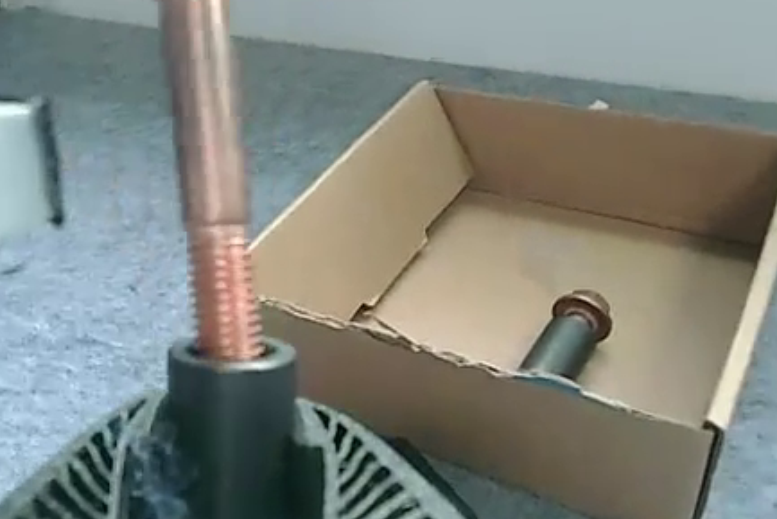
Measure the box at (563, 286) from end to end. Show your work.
Actual span ~ 15.1 cm
Opposite edges: (295, 202), (752, 346)
Span in pixels = sqrt((752 - 295)**2 + (346 - 202)**2) = 479 px
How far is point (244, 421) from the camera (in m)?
0.107
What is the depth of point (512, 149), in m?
0.353
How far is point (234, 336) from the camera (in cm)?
10.8
